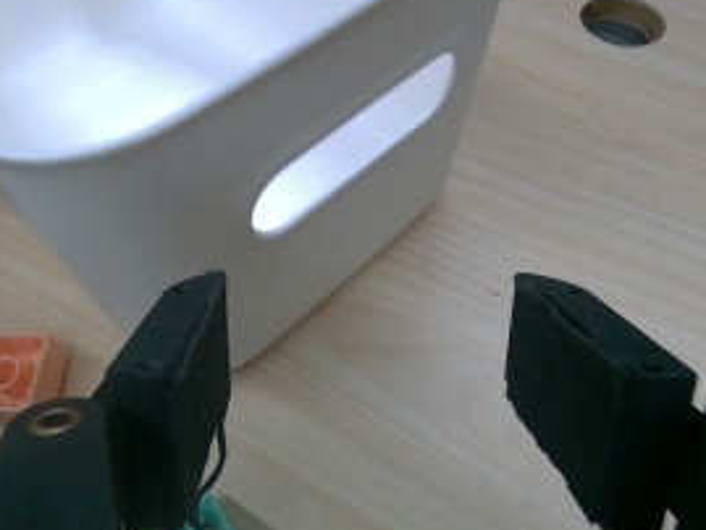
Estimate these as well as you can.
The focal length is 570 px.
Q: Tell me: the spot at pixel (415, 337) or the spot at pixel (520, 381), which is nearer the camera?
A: the spot at pixel (520, 381)
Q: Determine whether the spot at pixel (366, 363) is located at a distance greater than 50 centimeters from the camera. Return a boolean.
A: false
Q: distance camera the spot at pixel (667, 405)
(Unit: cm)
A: 7.0 centimeters
